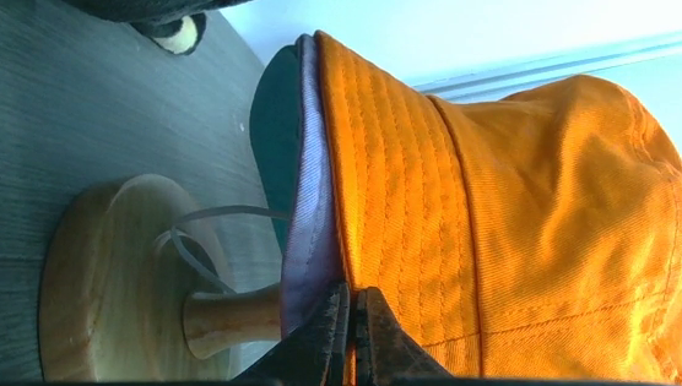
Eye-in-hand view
Farther one, the surface at (594,256) or the surface at (243,319)? surface at (243,319)
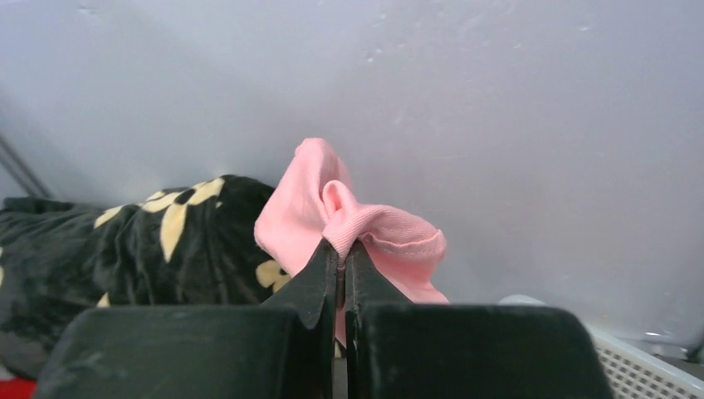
Farther one, the surface at (307,54) or the surface at (534,25)? surface at (307,54)
